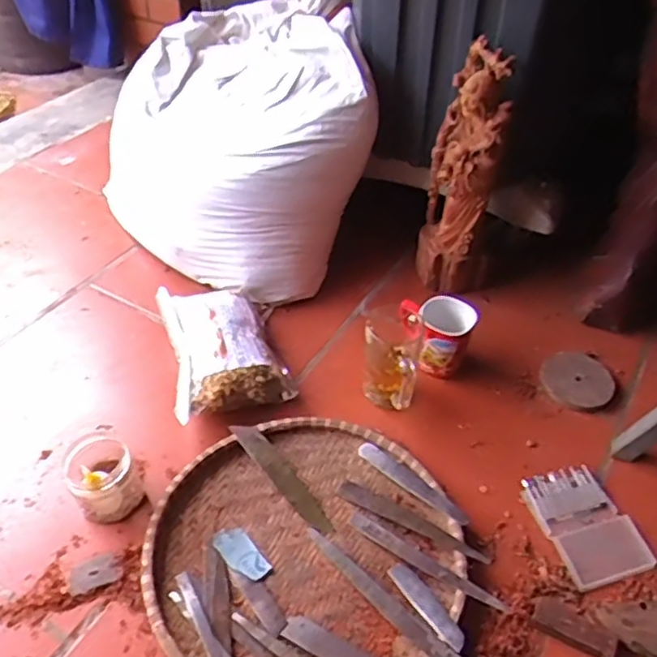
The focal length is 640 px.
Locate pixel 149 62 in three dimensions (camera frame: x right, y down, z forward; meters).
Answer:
(-0.298, -0.443, 1.065)

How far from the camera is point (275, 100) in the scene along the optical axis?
3.158 ft

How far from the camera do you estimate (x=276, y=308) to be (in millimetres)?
1000

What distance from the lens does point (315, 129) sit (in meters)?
0.938

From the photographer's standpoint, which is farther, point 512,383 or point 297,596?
point 512,383

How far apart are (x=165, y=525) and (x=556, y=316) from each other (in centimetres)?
65.6

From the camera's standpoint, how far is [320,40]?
0.955 metres

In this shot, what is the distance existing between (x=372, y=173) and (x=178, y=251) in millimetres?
358

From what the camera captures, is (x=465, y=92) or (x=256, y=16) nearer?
(x=465, y=92)

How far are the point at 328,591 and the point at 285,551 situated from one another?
6.7 cm

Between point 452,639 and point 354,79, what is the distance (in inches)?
28.81

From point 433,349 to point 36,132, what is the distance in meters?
1.059

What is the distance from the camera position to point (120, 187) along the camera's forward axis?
3.592 feet

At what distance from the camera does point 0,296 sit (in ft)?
3.347

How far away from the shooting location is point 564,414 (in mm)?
855

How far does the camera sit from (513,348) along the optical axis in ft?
3.267

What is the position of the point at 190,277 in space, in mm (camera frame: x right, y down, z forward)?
(-224, -82, 1034)

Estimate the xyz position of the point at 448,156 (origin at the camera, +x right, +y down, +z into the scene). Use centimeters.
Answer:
(17.3, -24.8, 91.9)

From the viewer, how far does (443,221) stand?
98.9 cm

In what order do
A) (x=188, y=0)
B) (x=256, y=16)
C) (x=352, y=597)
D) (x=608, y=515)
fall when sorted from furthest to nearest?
(x=188, y=0) → (x=256, y=16) → (x=608, y=515) → (x=352, y=597)

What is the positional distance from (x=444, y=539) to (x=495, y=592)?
0.243ft

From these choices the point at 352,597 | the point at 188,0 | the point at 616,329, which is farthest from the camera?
the point at 188,0

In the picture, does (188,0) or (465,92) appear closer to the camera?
(465,92)
